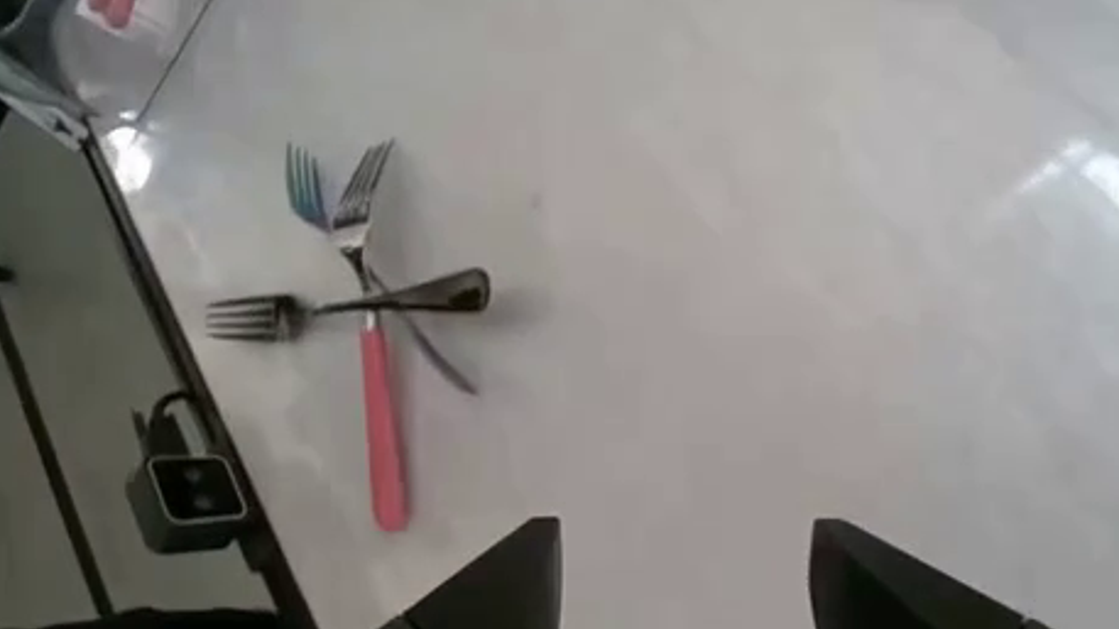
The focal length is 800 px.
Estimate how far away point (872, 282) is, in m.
0.271
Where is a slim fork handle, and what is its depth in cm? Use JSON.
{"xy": [390, 495], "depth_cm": 38.1}
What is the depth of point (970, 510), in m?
0.247
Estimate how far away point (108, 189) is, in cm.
53.9
